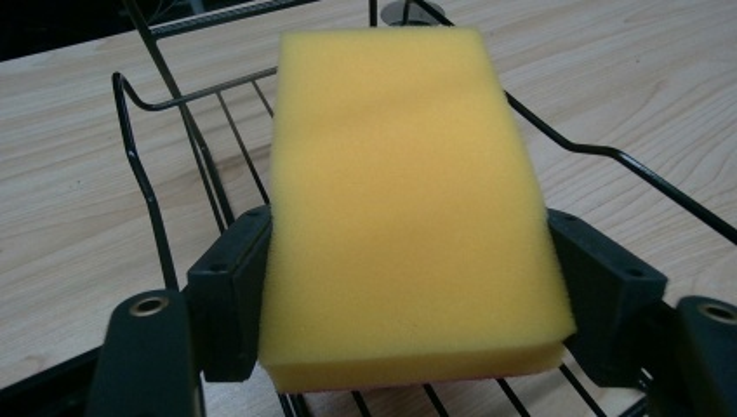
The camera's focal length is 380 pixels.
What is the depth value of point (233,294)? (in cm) 6.6 cm
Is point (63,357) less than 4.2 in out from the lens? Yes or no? no
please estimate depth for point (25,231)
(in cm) 17.5 cm
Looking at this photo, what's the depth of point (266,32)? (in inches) 11.0 in
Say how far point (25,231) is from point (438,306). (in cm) 20.1 cm
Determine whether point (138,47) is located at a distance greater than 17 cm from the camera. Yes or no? yes
